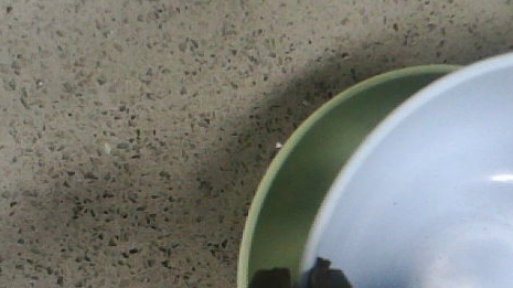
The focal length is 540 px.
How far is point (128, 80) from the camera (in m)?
0.20
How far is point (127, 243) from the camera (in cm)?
20.2
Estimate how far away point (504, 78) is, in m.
0.13
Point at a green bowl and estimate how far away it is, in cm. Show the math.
Pixel: (300, 176)
Edge pixels: (237, 282), (397, 70)
Span in the image = sqrt((397 - 237)^2 + (282 - 70)^2) = 266 px
Physical span ≈ 8.1 cm
Depth = focal length * physical span / span in the image = 540 * 8.1 / 266 = 16.4 cm
